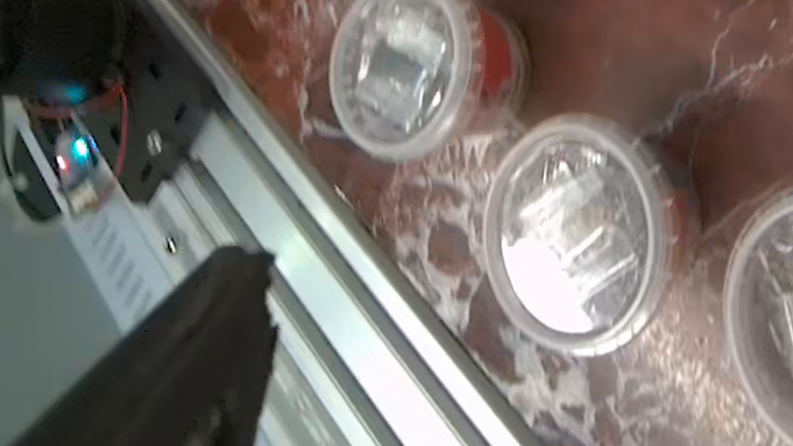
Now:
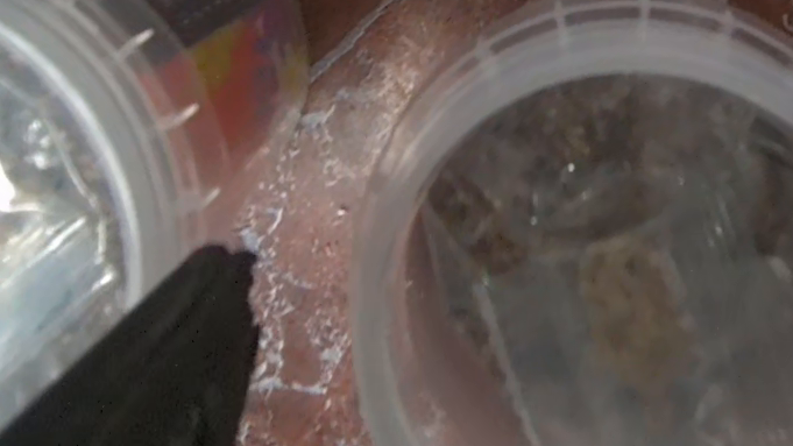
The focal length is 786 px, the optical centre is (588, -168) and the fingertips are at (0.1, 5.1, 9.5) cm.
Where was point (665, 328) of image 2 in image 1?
out of view
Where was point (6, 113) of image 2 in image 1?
[612, 186]
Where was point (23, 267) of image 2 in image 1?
[612, 243]
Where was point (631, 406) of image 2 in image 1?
out of view
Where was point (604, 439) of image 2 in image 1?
out of view
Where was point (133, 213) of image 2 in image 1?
[654, 231]
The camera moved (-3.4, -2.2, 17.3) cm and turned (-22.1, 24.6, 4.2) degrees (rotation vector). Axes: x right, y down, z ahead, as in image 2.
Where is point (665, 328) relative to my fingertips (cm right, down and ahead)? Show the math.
Match in image 1: out of view, so can't triangulate
Depth by eye ≈ 9.7 cm
Right of the camera ≈ 1.0 cm
Down from the camera ≈ 5.7 cm
From the fingertips = (right, down, depth) − fingertips = (1.0, 5.7, 9.7) − (0.1, 5.1, 9.5) = (0.9, 0.6, 0.2) cm
If I closed now, would that point be between the fingertips? yes
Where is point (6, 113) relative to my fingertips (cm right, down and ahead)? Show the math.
Match in image 1: (612, 186)
Lens distortion: small
With the camera's turn undone = (612, 186) rotated by (22.1, -24.6, -4.2) degrees = (283, -119)
Shift in x = 283 − 6 = 277 px
Pixels from centre = 283 − 588 = -305 px
Depth = (focal length × move right − pixels from centre × move ahead) / shift = (786 × (-3.4) − (-305) × 17.3) / 277 = (-2672.4 − (-5276.5)) / 277 = 2604.1 / 277 = 9.4 cm
Right of the camera ≈ -7.0 cm
Down from the camera ≈ 3.1 cm
From the fingertips = (right, down, depth) − fingertips = (-7.0, 3.1, 9.4) − (0.1, 5.1, 9.5) = (-7.1, -2.0, -0.1) cm
If I closed now, would that point be between the fingertips? no
